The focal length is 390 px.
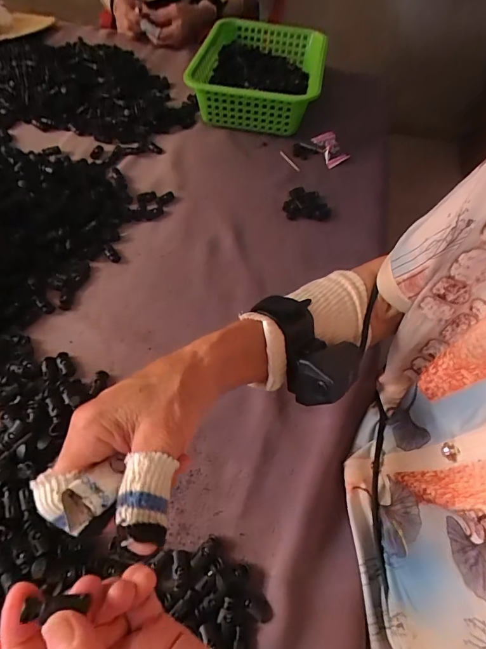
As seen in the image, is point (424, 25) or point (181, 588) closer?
point (181, 588)

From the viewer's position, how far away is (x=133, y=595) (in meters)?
0.18

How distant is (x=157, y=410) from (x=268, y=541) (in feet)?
0.64

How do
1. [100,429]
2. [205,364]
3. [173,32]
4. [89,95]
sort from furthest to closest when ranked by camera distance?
[173,32] → [89,95] → [205,364] → [100,429]

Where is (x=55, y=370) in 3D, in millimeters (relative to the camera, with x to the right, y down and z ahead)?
(-189, 46, 391)

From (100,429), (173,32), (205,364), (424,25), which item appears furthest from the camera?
(424,25)

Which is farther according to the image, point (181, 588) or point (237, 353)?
point (181, 588)

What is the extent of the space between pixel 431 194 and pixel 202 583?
1.69 metres

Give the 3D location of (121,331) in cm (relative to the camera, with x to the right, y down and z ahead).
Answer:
(-13.5, 0.8, 43.1)

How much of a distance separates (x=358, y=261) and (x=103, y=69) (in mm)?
602

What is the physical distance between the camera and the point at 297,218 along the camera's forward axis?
22.23 inches

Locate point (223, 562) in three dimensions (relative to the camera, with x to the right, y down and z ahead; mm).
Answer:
(-16, 191, 310)

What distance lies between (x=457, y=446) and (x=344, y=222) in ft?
1.26

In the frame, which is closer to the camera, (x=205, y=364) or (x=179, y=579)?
(x=205, y=364)

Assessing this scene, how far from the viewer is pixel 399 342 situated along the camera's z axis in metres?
0.35

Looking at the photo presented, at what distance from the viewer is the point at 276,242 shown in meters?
0.56

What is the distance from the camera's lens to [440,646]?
0.849 feet

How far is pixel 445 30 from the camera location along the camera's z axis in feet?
4.16

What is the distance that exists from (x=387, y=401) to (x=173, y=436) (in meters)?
0.26

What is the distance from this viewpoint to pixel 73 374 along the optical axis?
39.6 cm

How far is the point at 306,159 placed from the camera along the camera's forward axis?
25.59 inches

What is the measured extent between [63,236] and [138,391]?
0.34m

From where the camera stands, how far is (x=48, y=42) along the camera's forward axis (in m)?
0.81
